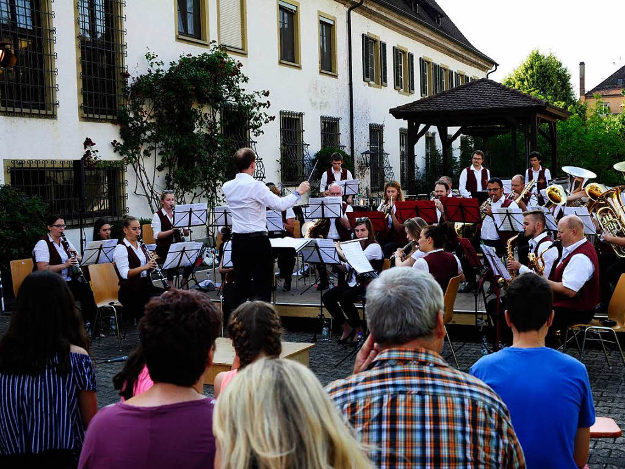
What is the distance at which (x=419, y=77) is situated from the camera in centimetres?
2941

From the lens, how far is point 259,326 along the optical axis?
3.56 m

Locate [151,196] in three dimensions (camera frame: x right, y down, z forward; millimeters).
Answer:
(-3204, -757, 14906)

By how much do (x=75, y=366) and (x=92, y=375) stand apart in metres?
0.12

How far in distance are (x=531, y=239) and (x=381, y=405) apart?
658cm

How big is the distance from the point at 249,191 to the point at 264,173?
10.7 m

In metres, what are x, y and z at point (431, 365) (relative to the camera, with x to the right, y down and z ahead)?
(0.37, 0.41, 2.35)

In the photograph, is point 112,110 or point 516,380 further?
point 112,110

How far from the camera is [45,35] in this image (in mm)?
12641

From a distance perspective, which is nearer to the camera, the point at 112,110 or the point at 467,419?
the point at 467,419

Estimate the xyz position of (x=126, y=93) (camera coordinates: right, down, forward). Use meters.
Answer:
(-3.53, -2.66, 14.23)

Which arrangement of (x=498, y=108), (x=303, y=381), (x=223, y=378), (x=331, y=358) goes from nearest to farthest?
(x=303, y=381), (x=223, y=378), (x=331, y=358), (x=498, y=108)

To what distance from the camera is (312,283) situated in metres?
12.3

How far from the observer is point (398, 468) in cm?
225

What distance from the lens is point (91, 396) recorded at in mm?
3354

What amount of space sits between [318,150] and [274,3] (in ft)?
13.8

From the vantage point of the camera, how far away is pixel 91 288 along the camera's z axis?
30.2ft

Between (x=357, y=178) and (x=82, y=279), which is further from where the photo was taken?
(x=357, y=178)

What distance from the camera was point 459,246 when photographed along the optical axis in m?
9.68

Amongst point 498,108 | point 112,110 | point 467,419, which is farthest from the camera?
point 498,108

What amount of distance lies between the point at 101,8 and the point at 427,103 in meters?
8.95

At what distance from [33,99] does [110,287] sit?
478 centimetres

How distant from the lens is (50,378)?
324cm
